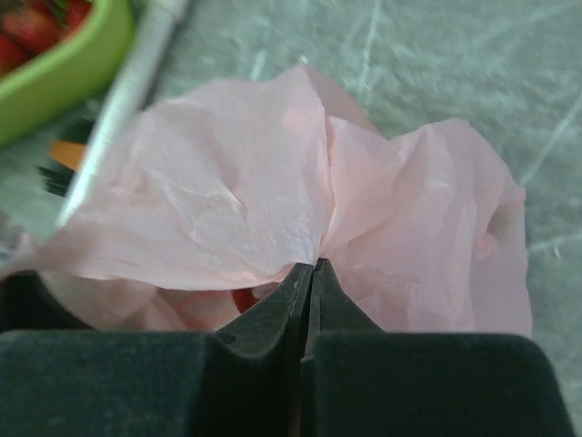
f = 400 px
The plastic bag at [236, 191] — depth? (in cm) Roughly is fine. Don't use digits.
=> nineteen centimetres
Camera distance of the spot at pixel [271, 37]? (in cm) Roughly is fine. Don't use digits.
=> thirty-seven centimetres
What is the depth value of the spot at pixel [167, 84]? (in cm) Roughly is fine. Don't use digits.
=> thirty-eight centimetres
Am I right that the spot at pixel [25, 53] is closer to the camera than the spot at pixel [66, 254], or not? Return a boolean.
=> false
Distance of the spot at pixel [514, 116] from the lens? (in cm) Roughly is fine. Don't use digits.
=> thirty-two centimetres
